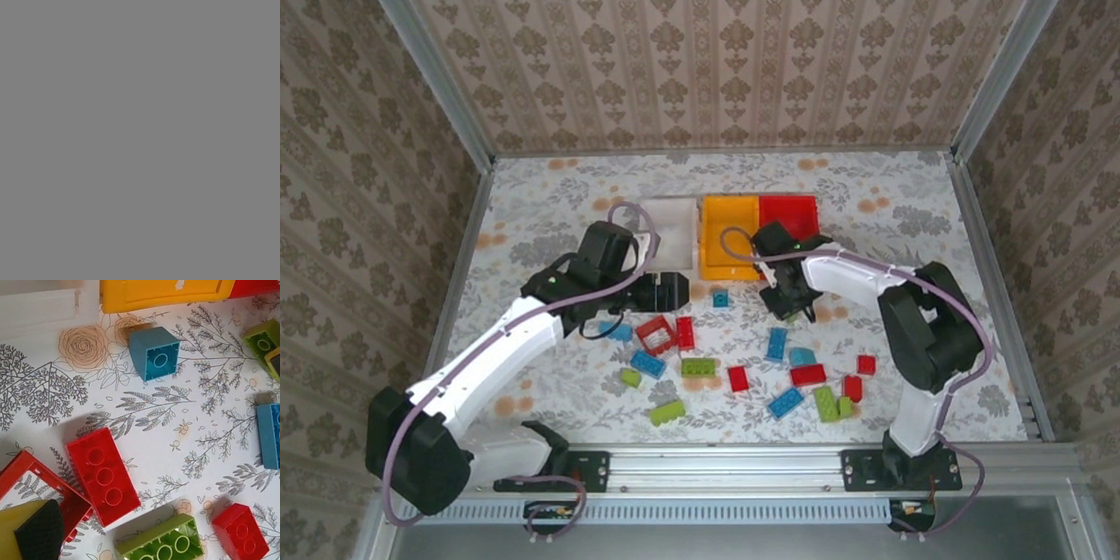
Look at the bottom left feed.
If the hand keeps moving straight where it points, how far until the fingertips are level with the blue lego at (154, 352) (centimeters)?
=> 17.8 cm
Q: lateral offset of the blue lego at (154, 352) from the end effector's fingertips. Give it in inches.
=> 0.7 in left
